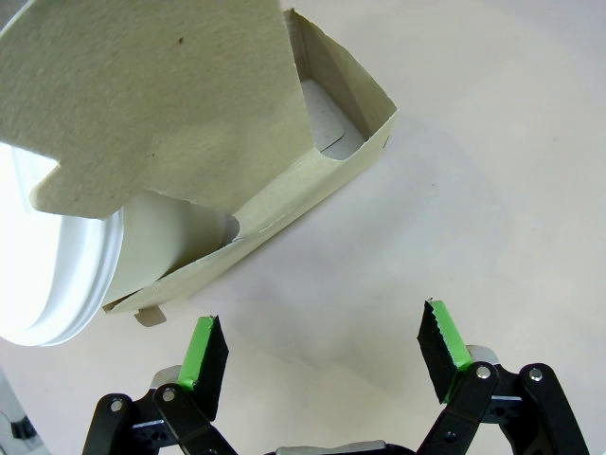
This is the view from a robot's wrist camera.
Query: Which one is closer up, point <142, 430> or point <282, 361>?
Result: point <142, 430>
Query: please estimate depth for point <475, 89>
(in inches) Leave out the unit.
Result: 9
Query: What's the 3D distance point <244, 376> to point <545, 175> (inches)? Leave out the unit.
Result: 11
